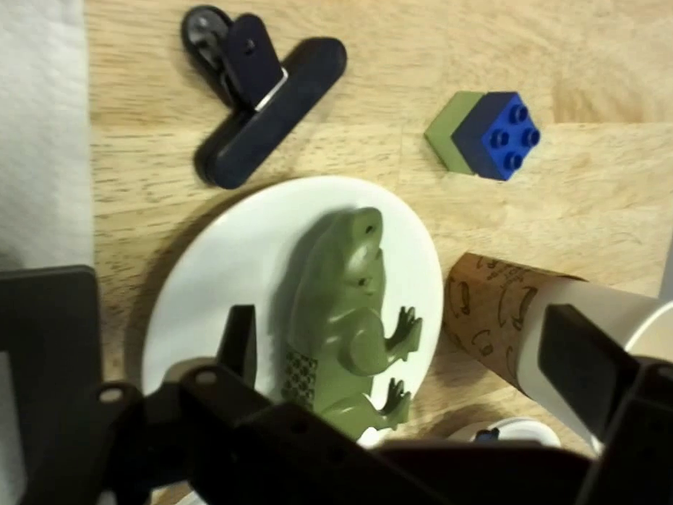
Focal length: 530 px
1. Measured from the camera, is pixel [594, 171] farther than the plate at [211, 283]?
Yes.
2. quick q: the toy at [334, 319] under 40 cm from the cam?
Yes.
3. depth from camera for pixel [363, 309]
[cm] Just the number.
24
4. Depth reading at pixel [275, 121] in cm? Just the number.
23
5. Okay, pixel [619, 430] versus pixel [661, 40]: which one's closer to the camera?
pixel [619, 430]
